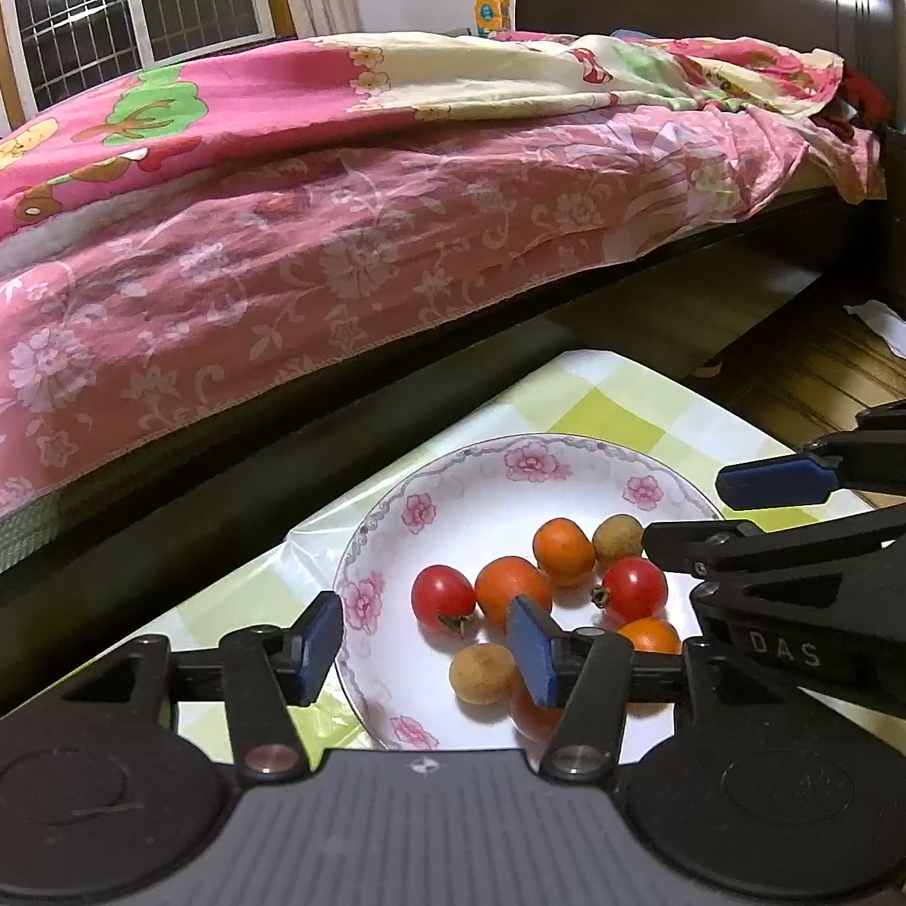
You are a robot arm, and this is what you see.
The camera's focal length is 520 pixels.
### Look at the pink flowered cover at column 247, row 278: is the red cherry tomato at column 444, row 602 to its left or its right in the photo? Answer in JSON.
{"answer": "right"}

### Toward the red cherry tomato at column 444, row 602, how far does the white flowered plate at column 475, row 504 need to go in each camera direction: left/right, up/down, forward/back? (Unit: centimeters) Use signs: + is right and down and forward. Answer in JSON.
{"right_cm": -1.7, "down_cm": 3.8, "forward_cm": -5.0}

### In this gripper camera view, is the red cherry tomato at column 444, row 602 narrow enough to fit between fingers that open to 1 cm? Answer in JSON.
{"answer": false}

